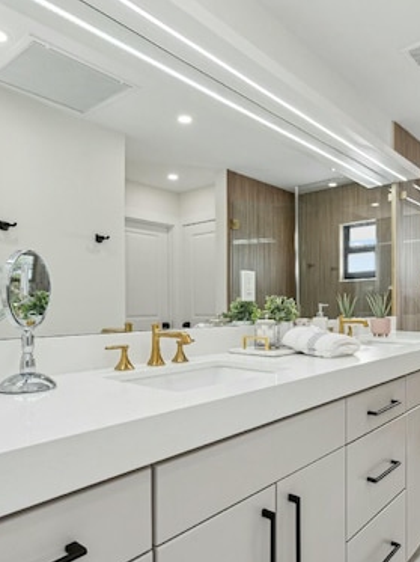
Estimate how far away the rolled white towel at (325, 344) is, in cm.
167.7
